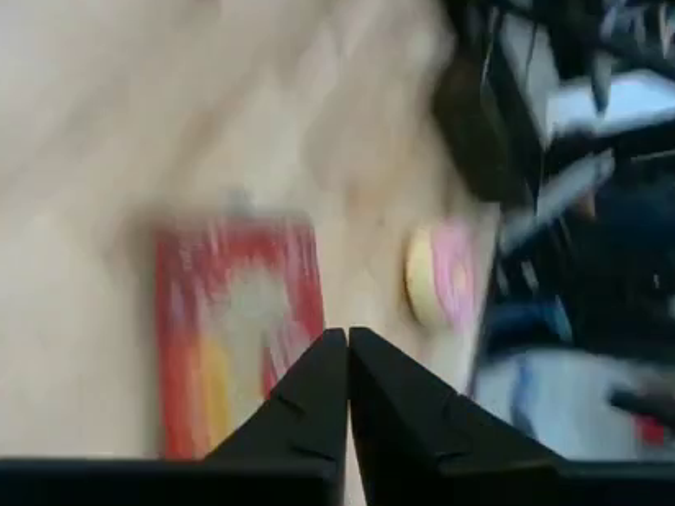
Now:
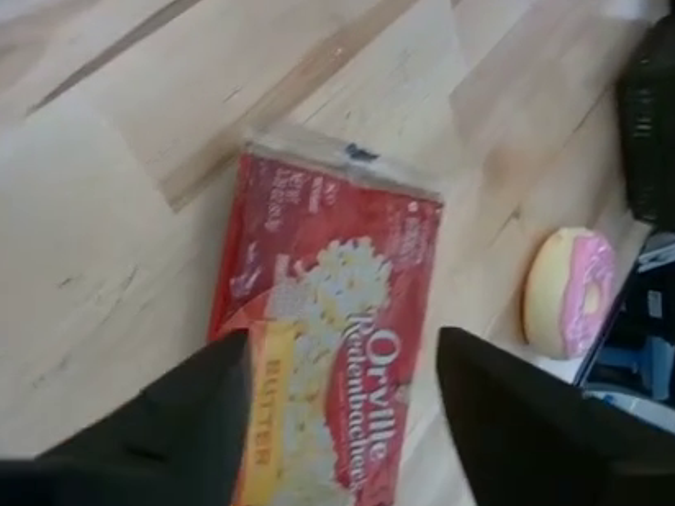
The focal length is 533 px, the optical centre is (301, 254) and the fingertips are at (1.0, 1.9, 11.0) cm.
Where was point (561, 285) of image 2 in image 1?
[430, 272]
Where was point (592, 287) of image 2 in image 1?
[457, 267]
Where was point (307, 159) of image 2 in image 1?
[202, 225]
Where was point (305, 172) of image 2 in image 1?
[203, 232]
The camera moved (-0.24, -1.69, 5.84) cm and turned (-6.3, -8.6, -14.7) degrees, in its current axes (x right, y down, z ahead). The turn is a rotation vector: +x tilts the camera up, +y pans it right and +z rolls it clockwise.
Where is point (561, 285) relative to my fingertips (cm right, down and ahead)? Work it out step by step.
Match in image 1: (430, 272)
Lens distortion: small
Corrected for the turn = (430, 272) rotated by (6.3, 8.6, 14.7) degrees = (516, 258)
Shift in x = 516 − 561 = -45 px
Pixels from centre = 516 − 301 = 215 px
Depth = (focal length × move right − pixels from centre × move ahead) / shift = (533 × (-0.24) − 215 × 5.84) / (-45) = (-127.92 − 1255.6) / (-45) = -1383.52 / (-45) = 30.7 cm
Right of the camera ≈ 15.1 cm
Down from the camera ≈ 1.9 cm
Offset = (right, down, depth) − fingertips = (15.1, 1.9, 30.7) − (1.0, 1.9, 11.0) = (14.1, 0.0, 19.7) cm
Would closing now pinch that exact spot? no
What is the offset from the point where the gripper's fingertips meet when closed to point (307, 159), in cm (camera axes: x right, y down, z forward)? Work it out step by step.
Match in image 1: (202, 225)
Lens distortion: small
Corrected for the turn = (202, 225) rotated by (6.3, 8.6, 14.7) degrees = (300, 153)
Shift in x = 300 − 307 = -7 px, too small to triangulate
Depth ≈ 18.4 cm
Right of the camera = (x − centre x) × depth / focal length = (307 − 301) × 18.4 / 533 = 0.2 cm
Down from the camera = (y − centre y) × depth / focal length = (159 − 254) × 18.4 / 533 = -3.3 cm
Offset = (right, down, depth) − fingertips = (0.2, -3.3, 18.4) − (1.0, 1.9, 11.0) = (-0.8, -5.2, 7.4) cm
Would closing now pinch that exact spot? no
